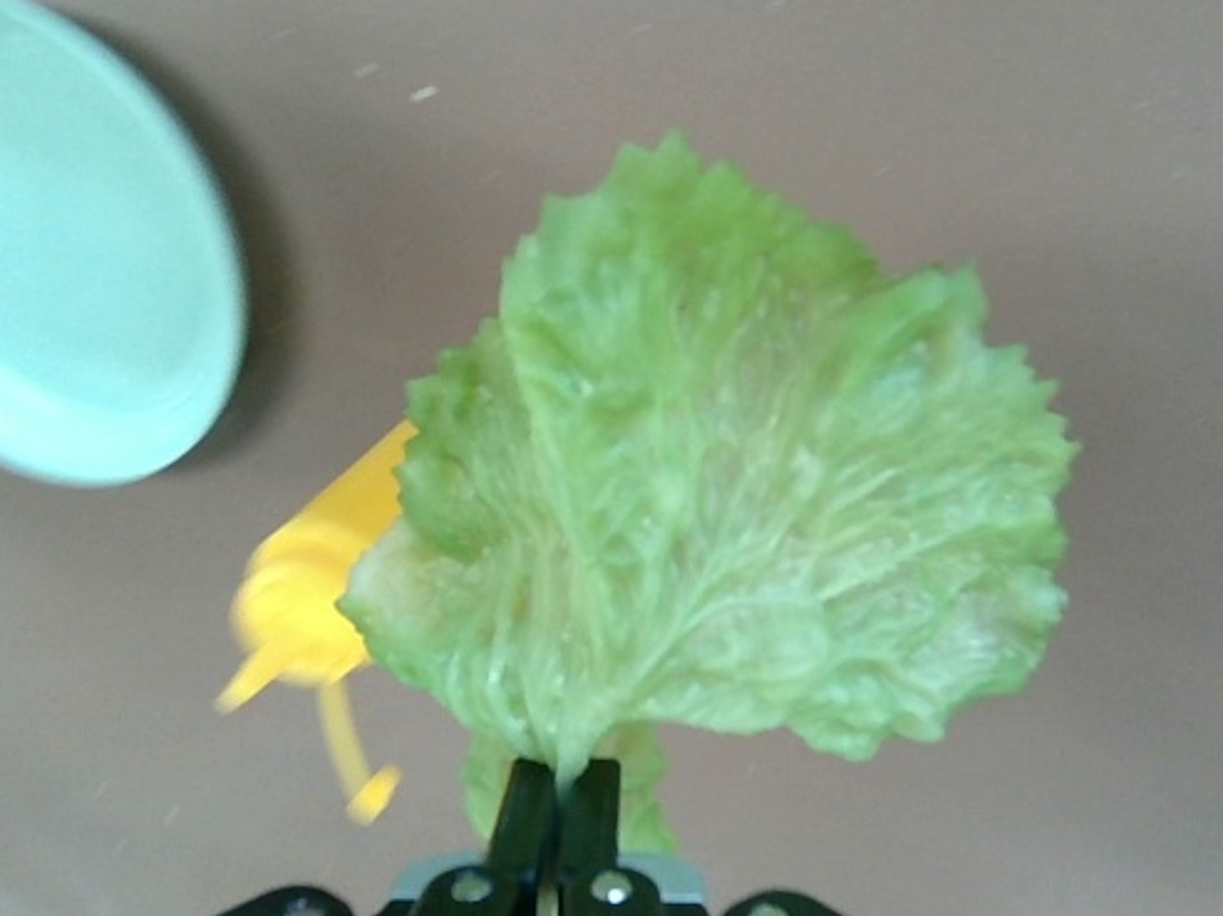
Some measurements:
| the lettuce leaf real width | 10.5 centimetres. |
